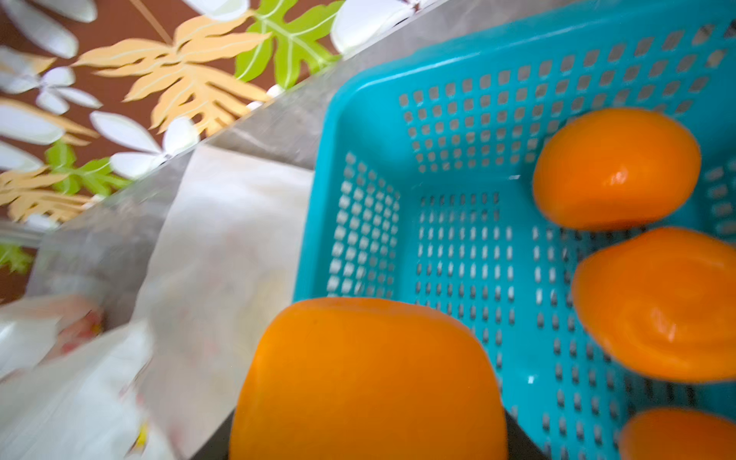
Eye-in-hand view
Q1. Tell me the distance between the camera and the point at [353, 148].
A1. 191 mm

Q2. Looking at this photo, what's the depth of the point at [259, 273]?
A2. 285 mm

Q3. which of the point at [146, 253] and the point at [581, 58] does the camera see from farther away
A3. The point at [146, 253]

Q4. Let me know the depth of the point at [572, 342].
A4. 178 mm

